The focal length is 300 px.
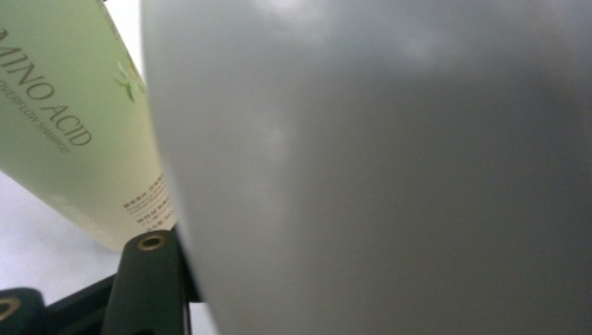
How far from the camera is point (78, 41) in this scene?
0.12 meters

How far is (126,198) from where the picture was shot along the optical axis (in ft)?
0.56

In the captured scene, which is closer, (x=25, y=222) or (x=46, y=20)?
(x=46, y=20)

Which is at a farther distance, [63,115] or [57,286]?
[57,286]

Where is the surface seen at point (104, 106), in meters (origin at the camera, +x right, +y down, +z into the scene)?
(-0.084, -0.027, 0.133)

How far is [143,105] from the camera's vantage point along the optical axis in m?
0.16

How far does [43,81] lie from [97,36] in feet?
0.09

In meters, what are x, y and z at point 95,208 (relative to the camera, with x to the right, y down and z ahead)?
(-0.109, 0.023, 0.164)

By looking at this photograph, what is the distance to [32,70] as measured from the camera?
0.352 ft

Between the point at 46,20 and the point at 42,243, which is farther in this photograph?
the point at 42,243

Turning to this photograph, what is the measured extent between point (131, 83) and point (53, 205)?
8.0 cm

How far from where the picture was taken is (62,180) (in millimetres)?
142

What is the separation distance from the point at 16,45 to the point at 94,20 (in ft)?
0.10

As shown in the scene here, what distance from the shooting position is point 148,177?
173 mm

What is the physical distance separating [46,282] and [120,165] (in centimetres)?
12.3

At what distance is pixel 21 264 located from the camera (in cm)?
21.2

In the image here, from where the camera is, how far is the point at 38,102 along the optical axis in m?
0.11

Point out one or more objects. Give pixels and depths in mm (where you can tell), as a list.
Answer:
- green bottle [71, 126]: 126 mm
- white bottle [383, 168]
